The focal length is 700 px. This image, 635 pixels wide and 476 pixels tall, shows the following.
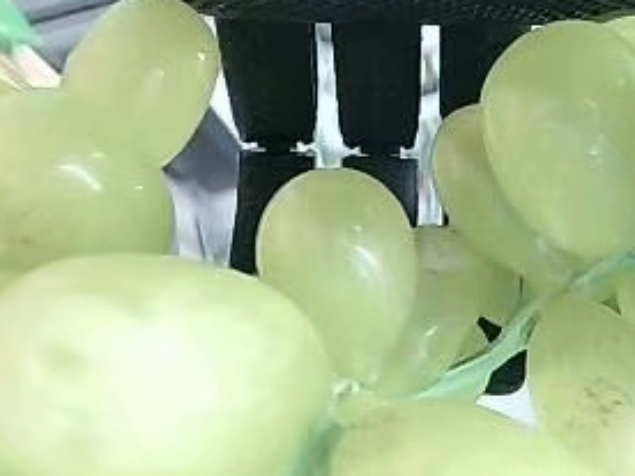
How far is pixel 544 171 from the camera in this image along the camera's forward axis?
0.07 meters

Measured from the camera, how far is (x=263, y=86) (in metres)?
0.12

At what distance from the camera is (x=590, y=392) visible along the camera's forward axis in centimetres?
8.3

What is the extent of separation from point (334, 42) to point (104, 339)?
0.06 m

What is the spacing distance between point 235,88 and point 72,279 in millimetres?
57

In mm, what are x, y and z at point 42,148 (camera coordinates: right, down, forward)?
(-27, -9, 74)

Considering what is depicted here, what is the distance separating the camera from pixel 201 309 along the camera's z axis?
0.227 feet

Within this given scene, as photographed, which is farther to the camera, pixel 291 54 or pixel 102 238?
pixel 291 54

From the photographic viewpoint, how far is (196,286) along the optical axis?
0.07 meters

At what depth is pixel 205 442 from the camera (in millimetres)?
67

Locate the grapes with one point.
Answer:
[155,415]

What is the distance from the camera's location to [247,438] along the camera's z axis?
0.07 metres

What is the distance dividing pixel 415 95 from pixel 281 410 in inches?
2.08

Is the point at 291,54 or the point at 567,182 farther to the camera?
the point at 291,54

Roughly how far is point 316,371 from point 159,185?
2.8 cm

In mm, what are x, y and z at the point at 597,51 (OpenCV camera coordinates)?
(30, -20, 72)

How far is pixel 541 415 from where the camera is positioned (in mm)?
89
